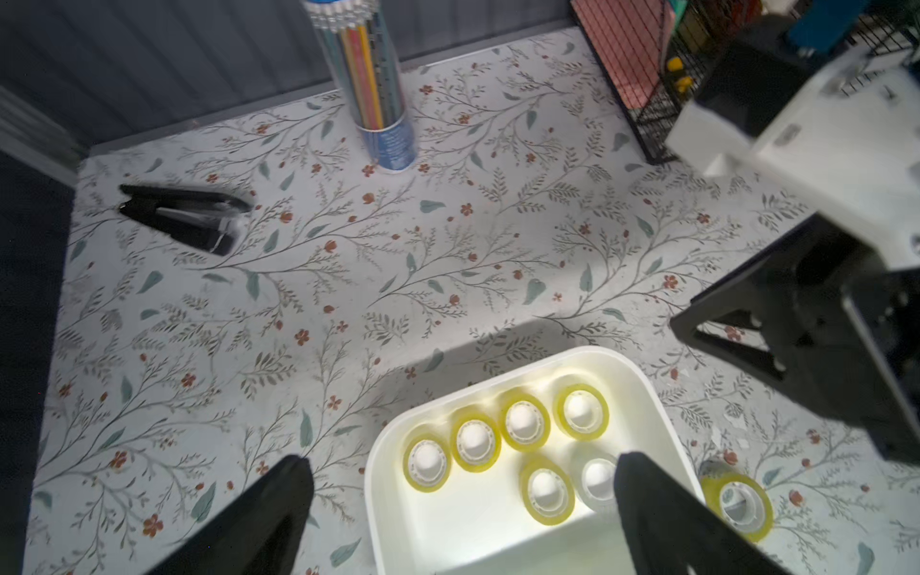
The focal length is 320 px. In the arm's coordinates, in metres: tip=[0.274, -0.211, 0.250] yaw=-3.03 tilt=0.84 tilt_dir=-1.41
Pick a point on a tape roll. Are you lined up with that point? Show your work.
Tape roll: pixel (736, 498)
Where the gripper would land, going straight down: (472, 433)
Offset right in the image ~ 0.236 m
Offset up in the image ~ -0.051 m
Image right, in the arm's axes = (cos(yaw), sin(yaw)) = (cos(-3.03), sin(-3.03)) = (-0.994, -0.111)
Image up, in the arm's axes = (-sin(yaw), cos(yaw)) = (0.111, -0.994)
Move = offset right * image right + offset up * image up = 0.236 * (-0.994, -0.111) + (-0.051) * (0.111, -0.994) = (-0.240, 0.024) m
New position = tip + move = (0.274, -0.211) + (-0.240, 0.024) = (0.034, -0.187) m
Length of the move = sqrt((-0.240)**2 + 0.024**2) = 0.241 m
Lined up (within 0.02 m)? 0.241 >= 0.02, so no
